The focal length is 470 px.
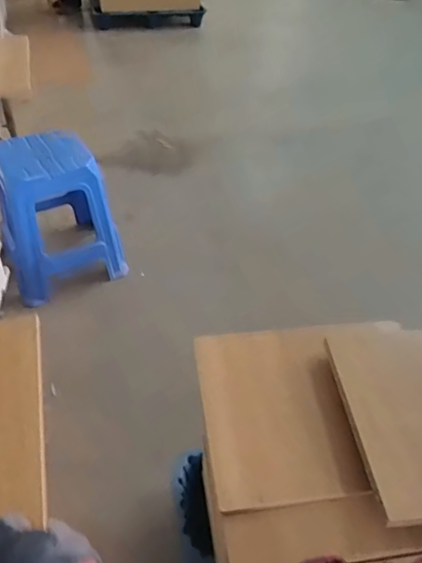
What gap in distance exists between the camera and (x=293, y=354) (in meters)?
0.888

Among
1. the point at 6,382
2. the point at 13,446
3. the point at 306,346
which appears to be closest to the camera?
the point at 13,446

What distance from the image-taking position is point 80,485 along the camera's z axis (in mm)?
1474

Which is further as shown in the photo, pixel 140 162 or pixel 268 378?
pixel 140 162

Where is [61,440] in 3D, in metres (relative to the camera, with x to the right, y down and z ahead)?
(-0.467, 0.498, 1.488)

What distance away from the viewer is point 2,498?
357mm

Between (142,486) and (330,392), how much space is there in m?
0.868

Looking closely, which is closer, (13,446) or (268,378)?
(13,446)

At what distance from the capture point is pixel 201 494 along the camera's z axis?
106.3 centimetres

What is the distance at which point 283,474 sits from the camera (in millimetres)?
741

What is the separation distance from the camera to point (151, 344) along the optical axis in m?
1.505

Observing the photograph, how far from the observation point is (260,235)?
172.8 centimetres

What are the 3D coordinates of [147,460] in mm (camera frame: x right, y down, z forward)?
(-197, 555, 1482)

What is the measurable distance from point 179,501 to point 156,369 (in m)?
0.497

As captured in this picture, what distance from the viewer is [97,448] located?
1499mm

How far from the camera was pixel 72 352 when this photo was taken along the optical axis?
5.095ft

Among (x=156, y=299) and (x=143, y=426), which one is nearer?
(x=143, y=426)

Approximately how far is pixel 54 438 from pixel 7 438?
1.196m

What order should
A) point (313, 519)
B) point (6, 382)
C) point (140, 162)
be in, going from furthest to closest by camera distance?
1. point (140, 162)
2. point (313, 519)
3. point (6, 382)

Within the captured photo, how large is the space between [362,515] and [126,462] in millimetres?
956

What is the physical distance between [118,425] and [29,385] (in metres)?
1.162

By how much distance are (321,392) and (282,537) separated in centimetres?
24.2

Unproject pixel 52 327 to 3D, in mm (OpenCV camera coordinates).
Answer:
(-522, 151, 1563)
